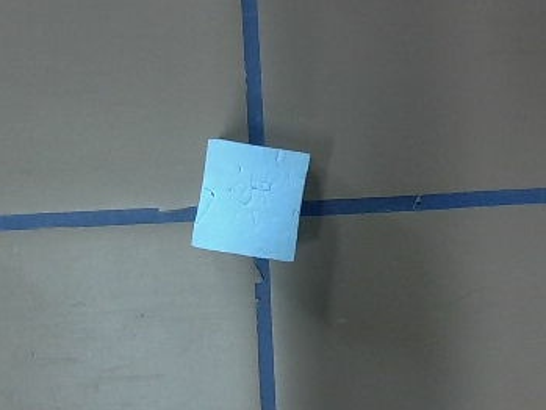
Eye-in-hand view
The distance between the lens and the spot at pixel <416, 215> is 18.2 in.
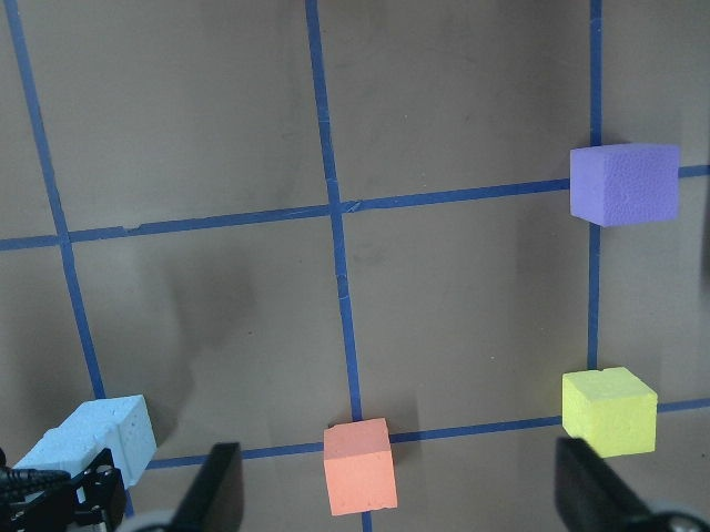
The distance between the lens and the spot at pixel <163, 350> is 19.4 in.
